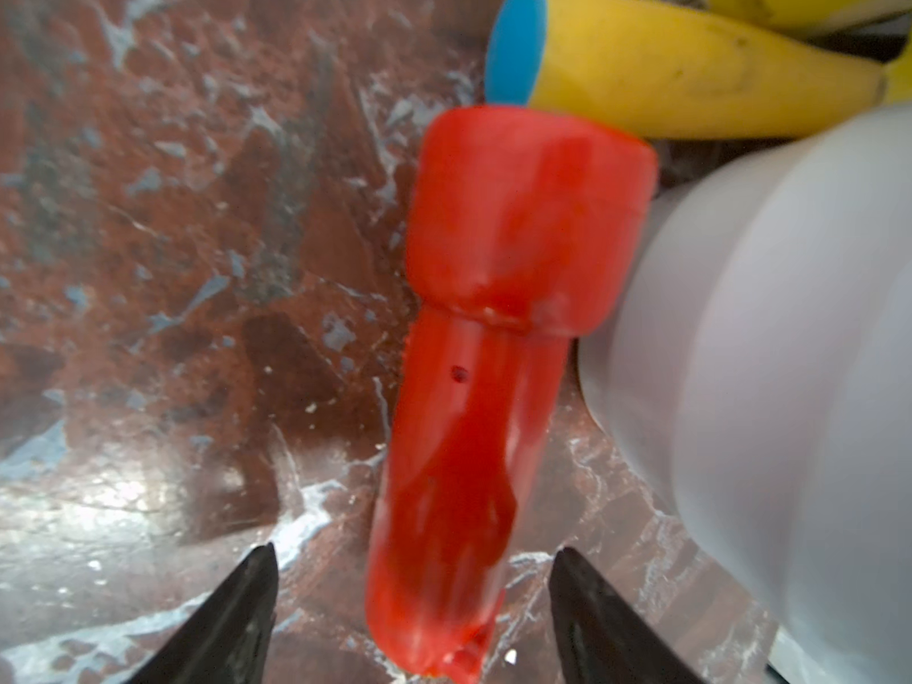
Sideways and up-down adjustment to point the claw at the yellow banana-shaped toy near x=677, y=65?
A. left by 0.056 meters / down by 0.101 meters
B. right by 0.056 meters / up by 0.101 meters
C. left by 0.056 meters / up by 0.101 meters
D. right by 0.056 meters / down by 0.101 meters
B

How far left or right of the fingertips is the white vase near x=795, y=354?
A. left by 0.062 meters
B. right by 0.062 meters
B

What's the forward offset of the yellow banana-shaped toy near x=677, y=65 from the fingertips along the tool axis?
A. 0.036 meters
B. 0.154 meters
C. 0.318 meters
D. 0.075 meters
A

